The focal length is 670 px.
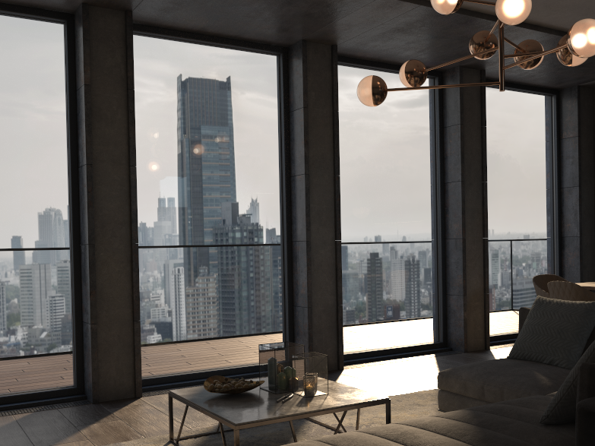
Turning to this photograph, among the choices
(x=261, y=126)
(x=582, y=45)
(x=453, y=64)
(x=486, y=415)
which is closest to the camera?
(x=486, y=415)

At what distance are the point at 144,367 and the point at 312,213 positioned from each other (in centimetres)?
200

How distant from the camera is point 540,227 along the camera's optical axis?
807cm

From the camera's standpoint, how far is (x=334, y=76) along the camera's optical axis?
20.5ft

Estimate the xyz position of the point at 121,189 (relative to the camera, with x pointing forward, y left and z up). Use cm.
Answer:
(524, 136, 26)

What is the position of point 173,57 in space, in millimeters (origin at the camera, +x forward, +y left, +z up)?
(5793, 1049, 1400)

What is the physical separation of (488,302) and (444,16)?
3129 mm

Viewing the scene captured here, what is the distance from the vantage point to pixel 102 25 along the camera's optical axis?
5.23 m

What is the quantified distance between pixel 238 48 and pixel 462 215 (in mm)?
2842

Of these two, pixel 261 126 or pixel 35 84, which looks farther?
pixel 261 126

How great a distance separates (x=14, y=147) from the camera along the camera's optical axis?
512 centimetres

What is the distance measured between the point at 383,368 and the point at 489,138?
3076 mm

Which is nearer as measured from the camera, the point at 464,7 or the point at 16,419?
the point at 16,419

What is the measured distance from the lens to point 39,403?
16.4 ft

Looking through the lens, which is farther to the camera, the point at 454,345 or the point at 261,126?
the point at 454,345

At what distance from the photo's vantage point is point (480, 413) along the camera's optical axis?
2.96 metres

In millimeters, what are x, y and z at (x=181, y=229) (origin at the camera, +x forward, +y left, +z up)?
(5755, 992, -61)

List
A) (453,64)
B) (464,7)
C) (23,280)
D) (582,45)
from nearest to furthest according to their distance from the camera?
(582,45) < (23,280) < (464,7) < (453,64)

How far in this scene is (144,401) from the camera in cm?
506

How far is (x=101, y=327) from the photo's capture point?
5.11 metres

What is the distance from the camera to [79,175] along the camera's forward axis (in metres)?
5.28

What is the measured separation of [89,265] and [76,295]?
1.15 feet

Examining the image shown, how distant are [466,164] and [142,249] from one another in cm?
353
